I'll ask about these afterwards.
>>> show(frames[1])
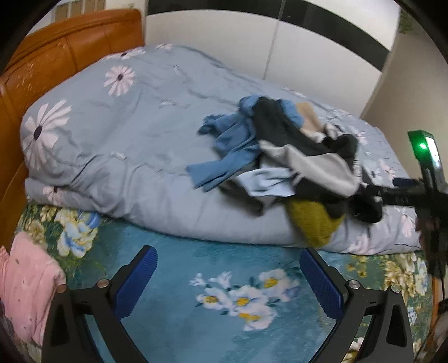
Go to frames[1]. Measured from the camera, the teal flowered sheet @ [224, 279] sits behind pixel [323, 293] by 25.9 cm.
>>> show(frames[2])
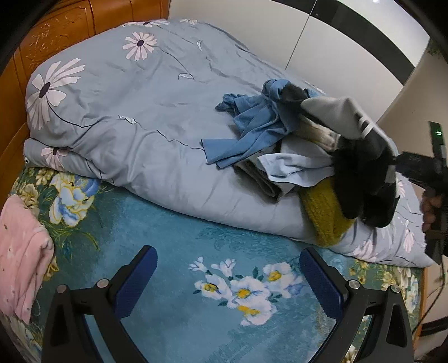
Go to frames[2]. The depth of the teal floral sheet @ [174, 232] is 31.6 cm.
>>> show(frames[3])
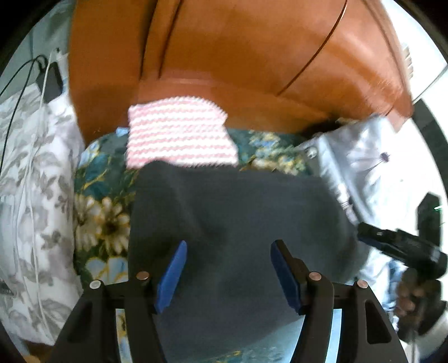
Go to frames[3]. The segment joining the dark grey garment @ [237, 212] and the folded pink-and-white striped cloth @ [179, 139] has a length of 18.5 cm.
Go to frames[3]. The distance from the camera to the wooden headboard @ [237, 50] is 20.9 cm.
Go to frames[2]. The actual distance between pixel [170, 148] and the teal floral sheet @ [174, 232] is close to 16.6 cm.
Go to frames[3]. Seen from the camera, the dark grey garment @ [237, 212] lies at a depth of 18.6 cm.
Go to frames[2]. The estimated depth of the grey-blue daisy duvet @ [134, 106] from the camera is 33.2 cm.
